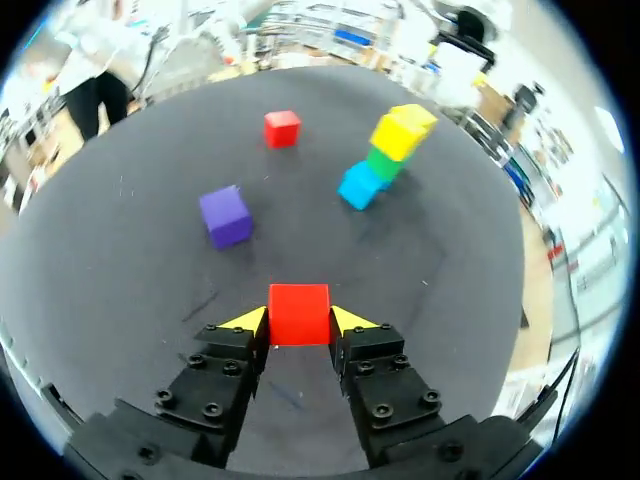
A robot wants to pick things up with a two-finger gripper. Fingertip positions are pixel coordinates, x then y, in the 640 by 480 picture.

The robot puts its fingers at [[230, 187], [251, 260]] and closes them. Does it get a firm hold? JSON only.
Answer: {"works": true}

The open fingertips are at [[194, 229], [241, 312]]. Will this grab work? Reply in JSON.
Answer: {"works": false, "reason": "slips"}

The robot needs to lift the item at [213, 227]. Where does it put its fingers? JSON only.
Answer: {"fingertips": [[195, 234], [258, 213]]}

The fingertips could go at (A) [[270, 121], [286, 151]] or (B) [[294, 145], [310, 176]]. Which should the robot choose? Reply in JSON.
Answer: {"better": "A", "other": "misses"}

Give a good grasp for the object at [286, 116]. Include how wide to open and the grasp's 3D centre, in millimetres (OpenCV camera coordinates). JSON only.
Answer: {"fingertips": [[256, 137], [302, 132]], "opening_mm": 55, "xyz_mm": [-30, -112, 221]}

